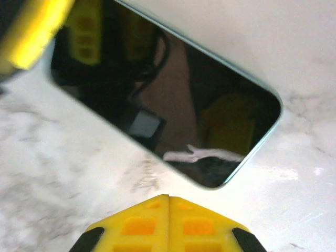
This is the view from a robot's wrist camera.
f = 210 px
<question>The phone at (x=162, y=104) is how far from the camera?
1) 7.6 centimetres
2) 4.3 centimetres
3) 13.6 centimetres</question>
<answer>3</answer>
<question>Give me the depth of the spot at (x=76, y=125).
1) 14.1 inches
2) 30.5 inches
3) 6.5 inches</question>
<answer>3</answer>
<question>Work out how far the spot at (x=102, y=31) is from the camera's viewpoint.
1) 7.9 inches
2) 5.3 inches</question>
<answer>2</answer>
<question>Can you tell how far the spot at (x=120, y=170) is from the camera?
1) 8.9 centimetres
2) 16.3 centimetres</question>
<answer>2</answer>
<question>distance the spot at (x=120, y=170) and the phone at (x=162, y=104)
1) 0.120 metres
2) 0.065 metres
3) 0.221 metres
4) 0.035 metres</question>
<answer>2</answer>
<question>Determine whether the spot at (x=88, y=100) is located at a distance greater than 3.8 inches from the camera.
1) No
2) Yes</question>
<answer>2</answer>
